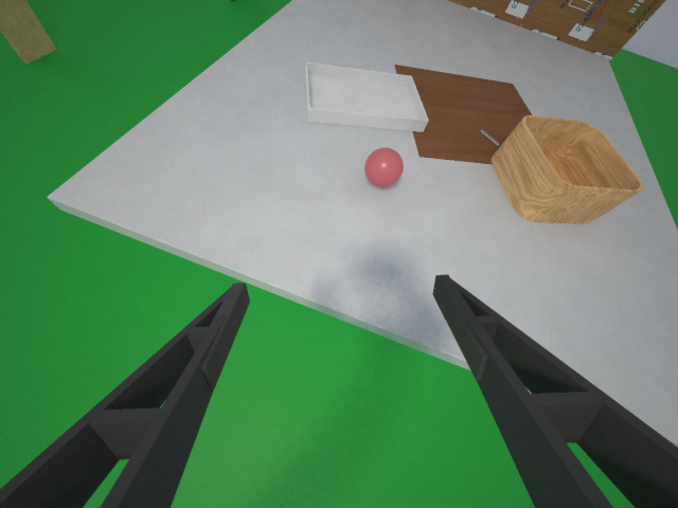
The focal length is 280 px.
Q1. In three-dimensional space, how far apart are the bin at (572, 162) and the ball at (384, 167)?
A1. A string stretched from the bin at (572, 162) to the ball at (384, 167) would measure 39.3 cm.

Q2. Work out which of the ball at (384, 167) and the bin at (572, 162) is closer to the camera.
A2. Of the ball at (384, 167) and the bin at (572, 162), the shallower in depth is the ball.

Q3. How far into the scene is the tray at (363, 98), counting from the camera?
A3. The tray at (363, 98) is at a depth of 53.2 cm.

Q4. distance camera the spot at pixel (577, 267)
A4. Looking through the camera, the spot at pixel (577, 267) is about 42.0 cm away.

